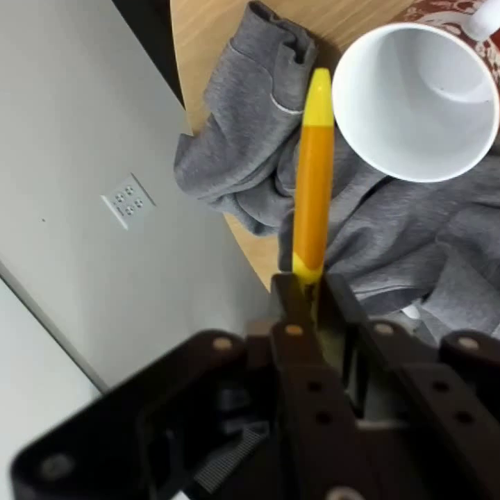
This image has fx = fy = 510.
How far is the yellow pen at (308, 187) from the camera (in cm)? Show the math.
True size ≈ 1.1 cm
Edge pixels: (295, 187), (331, 189)
Size in pixels = √((331 − 295)² + (189 − 187)²) = 36 px
Depth = focal length × true size ÷ size in pixels = 510 × 1.1 ÷ 36 = 15.6 cm
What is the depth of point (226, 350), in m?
0.118
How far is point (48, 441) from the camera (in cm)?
9.0
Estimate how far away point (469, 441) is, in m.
0.082
